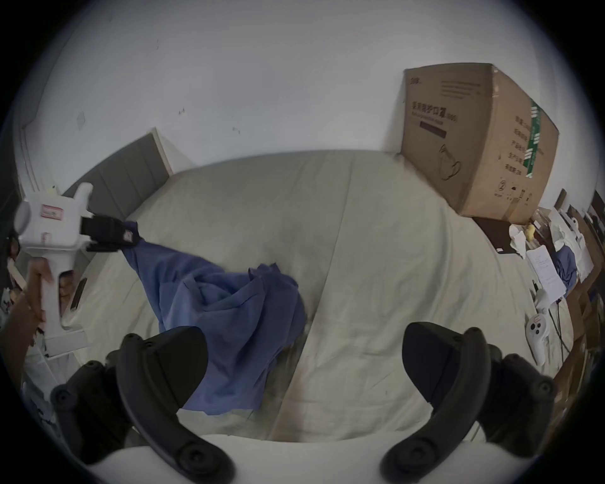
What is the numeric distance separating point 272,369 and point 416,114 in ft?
3.37

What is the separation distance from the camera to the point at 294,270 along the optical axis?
1.101 ft

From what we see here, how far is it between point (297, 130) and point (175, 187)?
718mm

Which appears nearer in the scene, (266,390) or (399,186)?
(266,390)

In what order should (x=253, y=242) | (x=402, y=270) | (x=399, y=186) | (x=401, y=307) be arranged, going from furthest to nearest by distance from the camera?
(x=399, y=186)
(x=253, y=242)
(x=402, y=270)
(x=401, y=307)

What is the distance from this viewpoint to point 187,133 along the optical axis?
2.721ft

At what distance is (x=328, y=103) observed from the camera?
72.1 centimetres

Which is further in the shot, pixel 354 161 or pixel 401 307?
pixel 354 161

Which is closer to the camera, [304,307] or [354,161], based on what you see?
[304,307]

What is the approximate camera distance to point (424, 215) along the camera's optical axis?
0.42 metres

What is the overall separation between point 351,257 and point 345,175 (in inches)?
15.60

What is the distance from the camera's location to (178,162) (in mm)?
963

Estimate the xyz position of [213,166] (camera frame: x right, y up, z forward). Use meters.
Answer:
(-0.508, 0.434, 0.892)

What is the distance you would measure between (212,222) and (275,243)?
0.732 ft

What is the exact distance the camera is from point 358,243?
1.217 ft

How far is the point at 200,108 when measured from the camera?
728 millimetres

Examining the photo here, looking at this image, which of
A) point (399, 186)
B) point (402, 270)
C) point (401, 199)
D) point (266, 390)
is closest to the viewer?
point (266, 390)

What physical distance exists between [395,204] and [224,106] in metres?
0.98

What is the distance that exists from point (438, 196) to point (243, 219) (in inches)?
25.43

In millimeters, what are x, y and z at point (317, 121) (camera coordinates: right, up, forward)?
(80, 630, 797)

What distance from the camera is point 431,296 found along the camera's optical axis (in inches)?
10.33

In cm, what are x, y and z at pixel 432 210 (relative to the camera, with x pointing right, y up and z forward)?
(38.7, 9.4, 43.7)

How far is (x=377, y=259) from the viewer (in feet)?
1.10
